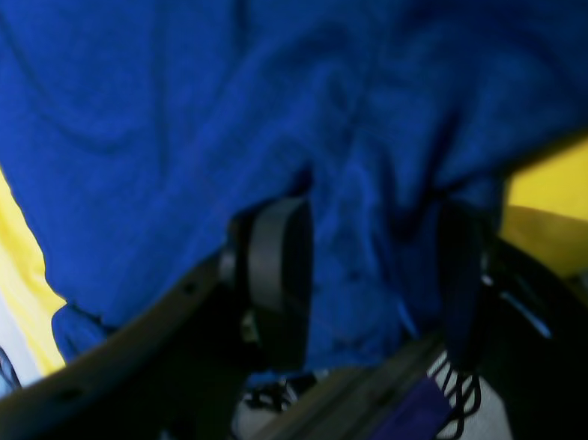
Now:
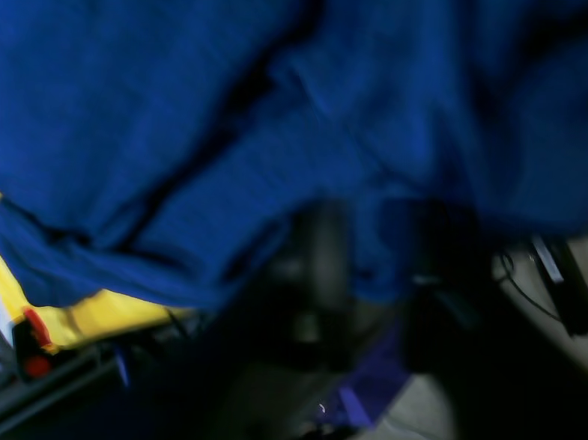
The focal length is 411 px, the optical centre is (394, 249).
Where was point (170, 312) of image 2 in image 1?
hidden
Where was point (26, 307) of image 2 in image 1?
hidden
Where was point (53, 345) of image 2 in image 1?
hidden
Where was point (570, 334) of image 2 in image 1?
out of view
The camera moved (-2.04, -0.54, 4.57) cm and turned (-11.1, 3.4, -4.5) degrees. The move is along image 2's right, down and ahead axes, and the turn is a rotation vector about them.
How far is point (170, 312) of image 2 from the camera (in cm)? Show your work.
In image 1: hidden, so can't triangulate
Estimated depth ≈ 28.1 cm
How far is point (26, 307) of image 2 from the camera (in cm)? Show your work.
In image 1: hidden, so can't triangulate
Estimated depth ≈ 47.2 cm
